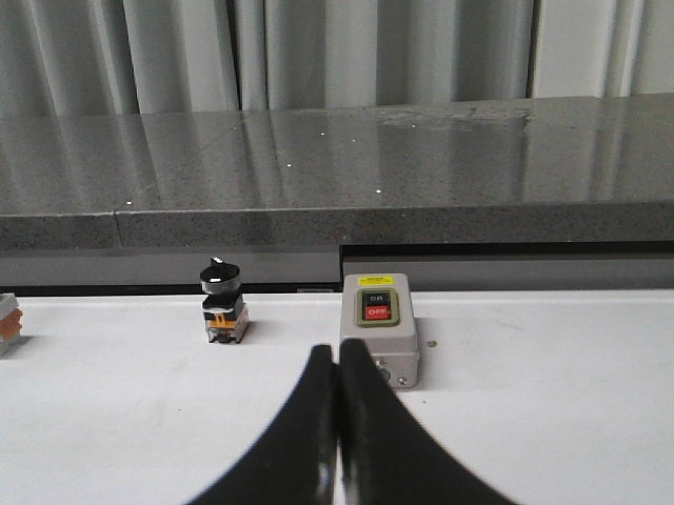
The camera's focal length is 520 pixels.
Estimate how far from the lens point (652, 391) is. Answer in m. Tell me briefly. Relative to the camera, point (652, 391) sits at a depth of 0.38 m.
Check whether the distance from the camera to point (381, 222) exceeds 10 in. Yep
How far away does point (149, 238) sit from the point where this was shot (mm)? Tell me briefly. From the lens, point (149, 238) is about 525 mm away.
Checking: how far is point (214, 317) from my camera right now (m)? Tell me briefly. Point (214, 317) has a depth from the camera of 0.45 m.
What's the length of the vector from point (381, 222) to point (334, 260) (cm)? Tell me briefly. distance from point (381, 222) to point (334, 260) is roughly 7 cm
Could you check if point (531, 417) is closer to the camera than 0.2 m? Nope
